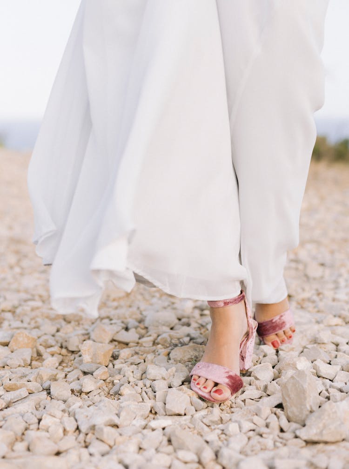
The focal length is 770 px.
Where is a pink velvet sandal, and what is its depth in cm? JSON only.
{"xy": [224, 371], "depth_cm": 131.4}
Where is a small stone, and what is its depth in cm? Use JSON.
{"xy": [294, 394], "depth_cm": 122.5}
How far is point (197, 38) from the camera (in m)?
1.22
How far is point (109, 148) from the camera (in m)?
1.27
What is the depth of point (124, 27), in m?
1.26
